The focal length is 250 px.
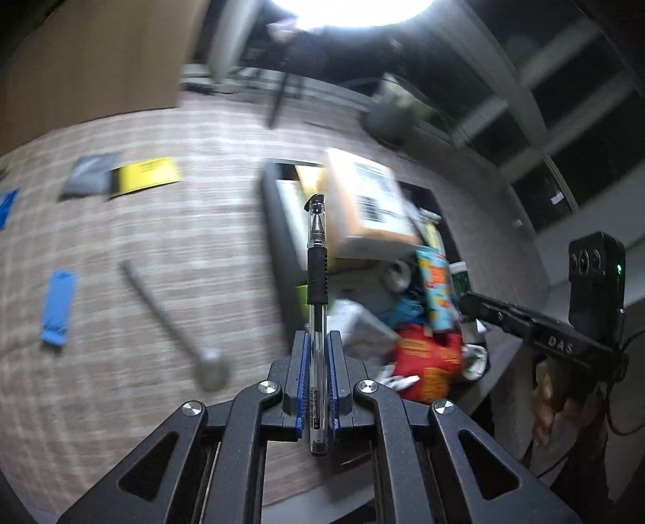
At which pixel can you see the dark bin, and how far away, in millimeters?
(278, 226), 251 millimeters

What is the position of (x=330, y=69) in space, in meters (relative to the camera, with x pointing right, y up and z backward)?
(0.026, 0.485, -0.441)

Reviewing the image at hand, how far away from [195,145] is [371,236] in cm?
27.6

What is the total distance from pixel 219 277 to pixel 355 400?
20.5 cm

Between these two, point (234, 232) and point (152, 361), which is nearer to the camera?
point (152, 361)

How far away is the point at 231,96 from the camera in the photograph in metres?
0.36

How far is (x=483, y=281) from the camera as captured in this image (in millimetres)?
502

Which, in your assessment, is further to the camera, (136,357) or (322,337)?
(136,357)

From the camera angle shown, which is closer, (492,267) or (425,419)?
(425,419)

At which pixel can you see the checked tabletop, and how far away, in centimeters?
(202,226), 25.1 centimeters

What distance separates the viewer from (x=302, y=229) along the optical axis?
0.837ft

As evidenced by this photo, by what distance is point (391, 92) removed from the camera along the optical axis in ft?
1.33

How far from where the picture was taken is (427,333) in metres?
0.26

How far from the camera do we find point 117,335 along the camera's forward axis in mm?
172

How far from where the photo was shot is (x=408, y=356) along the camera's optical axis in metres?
0.23

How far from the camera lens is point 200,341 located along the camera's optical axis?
0.688 feet

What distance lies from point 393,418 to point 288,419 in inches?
1.28

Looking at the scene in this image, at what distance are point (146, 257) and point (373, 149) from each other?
467mm

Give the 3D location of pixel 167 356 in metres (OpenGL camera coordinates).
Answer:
(-0.141, -0.078, -0.190)
